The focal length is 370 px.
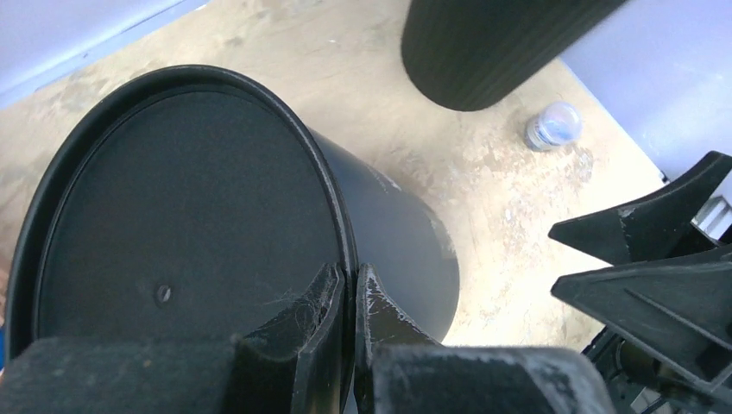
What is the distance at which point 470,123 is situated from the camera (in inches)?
21.38

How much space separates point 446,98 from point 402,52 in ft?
0.317

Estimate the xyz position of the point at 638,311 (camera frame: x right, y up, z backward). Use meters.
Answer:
(0.142, -0.054, -0.195)

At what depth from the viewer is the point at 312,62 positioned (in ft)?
1.711

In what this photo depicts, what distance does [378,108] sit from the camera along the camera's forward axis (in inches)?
20.62

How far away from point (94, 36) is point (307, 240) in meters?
0.511

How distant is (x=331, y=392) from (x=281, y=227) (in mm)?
80

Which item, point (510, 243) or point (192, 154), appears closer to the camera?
point (192, 154)

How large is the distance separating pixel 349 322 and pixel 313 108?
1.408 feet

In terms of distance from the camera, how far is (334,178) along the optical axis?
14.2 centimetres

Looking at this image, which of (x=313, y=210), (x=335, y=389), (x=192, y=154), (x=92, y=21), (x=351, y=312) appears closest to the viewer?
(x=335, y=389)

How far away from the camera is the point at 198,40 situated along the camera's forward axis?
1.644ft

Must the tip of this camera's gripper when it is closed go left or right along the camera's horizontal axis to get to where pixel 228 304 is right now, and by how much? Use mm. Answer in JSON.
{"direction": "left", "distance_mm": 52}

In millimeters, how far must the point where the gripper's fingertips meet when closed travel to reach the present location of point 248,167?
64

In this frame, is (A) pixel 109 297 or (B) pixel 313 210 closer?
(B) pixel 313 210

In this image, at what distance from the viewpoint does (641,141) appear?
24.15 inches

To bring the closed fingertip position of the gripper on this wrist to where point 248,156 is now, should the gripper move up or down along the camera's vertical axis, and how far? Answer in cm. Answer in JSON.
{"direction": "up", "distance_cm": 4.8}

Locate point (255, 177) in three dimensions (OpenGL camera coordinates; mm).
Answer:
(-50, 14, -160)

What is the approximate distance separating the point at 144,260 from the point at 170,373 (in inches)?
6.59

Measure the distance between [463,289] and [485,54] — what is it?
0.288 meters

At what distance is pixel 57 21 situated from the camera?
425 millimetres

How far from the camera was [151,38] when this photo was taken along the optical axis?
1.608 ft

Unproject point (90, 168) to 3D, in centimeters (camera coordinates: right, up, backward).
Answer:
(-14.9, 2.2, -19.5)

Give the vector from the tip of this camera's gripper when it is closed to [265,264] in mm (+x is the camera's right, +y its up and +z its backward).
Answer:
(-36, 2, -4)

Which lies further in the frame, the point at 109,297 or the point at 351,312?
the point at 109,297

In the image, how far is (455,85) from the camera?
1.571 feet

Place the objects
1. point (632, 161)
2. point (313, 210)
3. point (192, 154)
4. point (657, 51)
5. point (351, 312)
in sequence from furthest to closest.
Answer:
point (632, 161)
point (657, 51)
point (192, 154)
point (313, 210)
point (351, 312)
